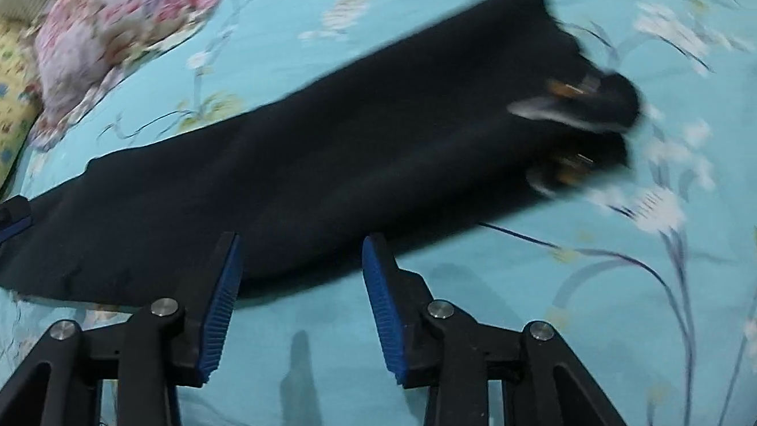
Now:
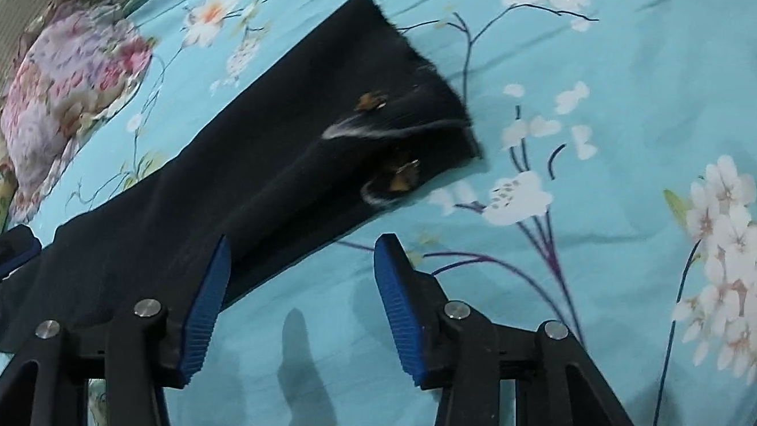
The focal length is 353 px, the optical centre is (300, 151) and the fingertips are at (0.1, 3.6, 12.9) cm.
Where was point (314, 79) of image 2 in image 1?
[474, 50]
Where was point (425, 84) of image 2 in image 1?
[611, 85]
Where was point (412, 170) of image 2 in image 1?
[586, 166]
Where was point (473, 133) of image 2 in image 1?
[628, 143]
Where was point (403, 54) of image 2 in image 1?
[570, 51]
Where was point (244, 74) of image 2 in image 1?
[355, 30]
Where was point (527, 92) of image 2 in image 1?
[662, 117]
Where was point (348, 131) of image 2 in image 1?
[546, 114]
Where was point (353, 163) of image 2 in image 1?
[534, 146]
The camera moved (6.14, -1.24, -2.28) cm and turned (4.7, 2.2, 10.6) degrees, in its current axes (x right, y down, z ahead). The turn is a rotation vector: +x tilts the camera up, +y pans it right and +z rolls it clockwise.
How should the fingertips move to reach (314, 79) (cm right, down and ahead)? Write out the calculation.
In image 1: (474, 50)
Lens distortion: too large to triangulate
Depth ~ 17.8 cm
Right of the camera = (x - centre x) * depth / focal length = (314 - 300) * 17.8 / 353 = 0.7 cm
Down from the camera = (y - centre y) * depth / focal length = (79 - 151) * 17.8 / 353 = -3.6 cm
From the fingertips = (right, down, depth) - fingertips = (0.7, -3.6, 17.8) - (0.1, 3.6, 12.9) = (0.6, -7.2, 4.9) cm
Between the fingers? no
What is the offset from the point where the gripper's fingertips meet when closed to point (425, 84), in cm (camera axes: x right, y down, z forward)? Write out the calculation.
In image 1: (611, 85)
Lens distortion: too large to triangulate
Depth ~ 12.7 cm
Right of the camera ~ 4.7 cm
Down from the camera ~ -2.5 cm
From the fingertips = (right, down, depth) - fingertips = (4.7, -2.5, 12.7) - (0.1, 3.6, 12.9) = (4.6, -6.1, -0.2) cm
Between the fingers? no
